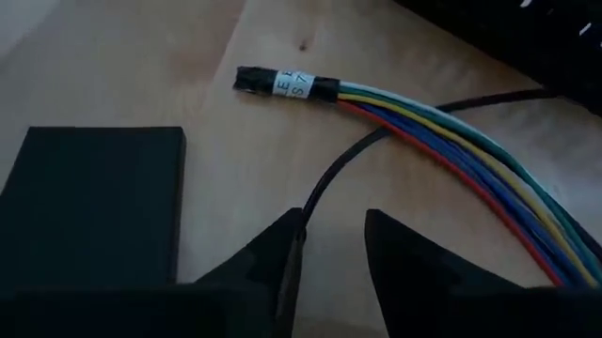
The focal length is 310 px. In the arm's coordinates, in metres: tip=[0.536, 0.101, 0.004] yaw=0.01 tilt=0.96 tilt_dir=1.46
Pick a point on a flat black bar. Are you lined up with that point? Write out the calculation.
Flat black bar: pixel (89, 201)
Going straight down, the gripper lands at: (328, 226)
Error right in the image ≈ -0.083 m
Error up in the image ≈ 0.002 m
Image right, in the arm's axes = (cos(yaw), sin(yaw)) = (cos(0.01), sin(0.01)) = (1.000, 0.010)
Image up, in the arm's axes = (-sin(yaw), cos(yaw)) = (-0.010, 1.000)
Move = error right × image right + error up × image up = -0.083 × (1.000, 0.010) + 0.002 × (-0.010, 1.000) = (-0.083, 0.001) m
Target = tip + move = (0.536, 0.101) + (-0.083, 0.001) = (0.453, 0.102) m
Length of the move = √((-0.083)² + 0.001²) = 0.083 m
Lined up (within 0.02 m)? 0.083 ≥ 0.02, so no
